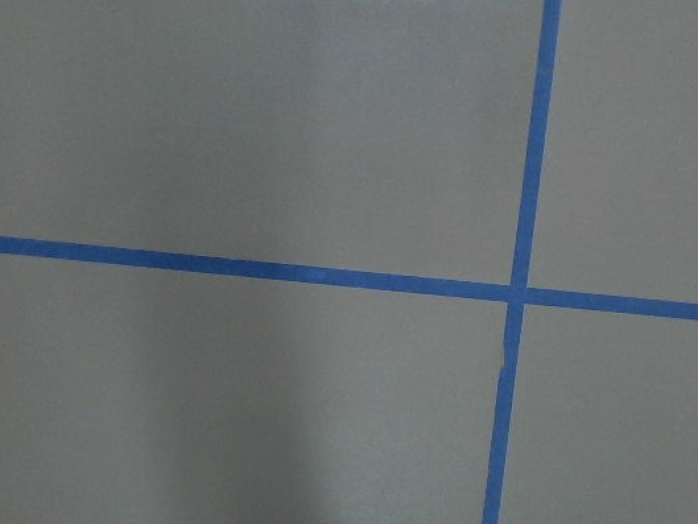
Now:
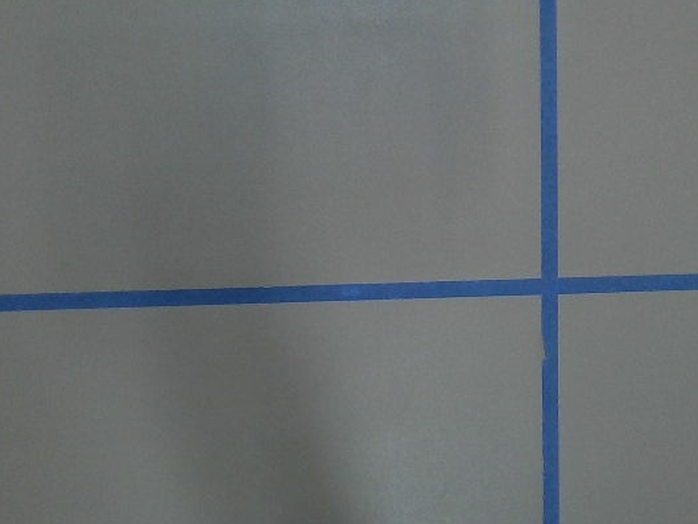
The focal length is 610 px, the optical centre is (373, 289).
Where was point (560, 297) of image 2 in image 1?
[525, 307]
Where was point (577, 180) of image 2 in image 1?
[558, 191]
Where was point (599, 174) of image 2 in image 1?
[581, 189]
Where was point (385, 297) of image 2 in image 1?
[352, 285]
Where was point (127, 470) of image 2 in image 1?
[70, 426]
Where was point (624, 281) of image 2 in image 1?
[591, 299]
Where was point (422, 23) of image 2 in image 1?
[423, 12]
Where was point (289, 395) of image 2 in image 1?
[243, 371]
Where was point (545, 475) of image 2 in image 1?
[489, 481]
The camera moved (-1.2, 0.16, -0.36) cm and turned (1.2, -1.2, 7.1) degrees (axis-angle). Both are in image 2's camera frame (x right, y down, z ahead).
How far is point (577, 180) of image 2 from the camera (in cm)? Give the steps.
In image 1: (558, 191)
Lens distortion: small
Without the rotation = (558, 191) rotated by (-1.2, 1.2, -7.1) degrees = (559, 181)
Disparity in x = 559 - 577 = -18 px
Pixels from centre = 559 - 373 = 186 px
Depth = (focal length * move right - pixels from centre * move ahead) / disparity = (610 * (-1.2) - 186 * (-0.36)) / (-18) = (-732 - (-66.96)) / (-18) = -665.04 / (-18) = 36.9 cm
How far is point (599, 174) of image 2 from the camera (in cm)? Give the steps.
In image 1: (581, 189)
Lens distortion: small
Without the rotation = (581, 189) rotated by (-1.2, 1.2, -7.1) degrees = (581, 176)
Disparity in x = 581 - 599 = -18 px
Pixels from centre = 581 - 373 = 208 px
Depth = (focal length * move right - pixels from centre * move ahead) / disparity = (610 * (-1.2) - 208 * (-0.36)) / (-18) = (-732 - (-74.88)) / (-18) = -657.12 / (-18) = 36.5 cm
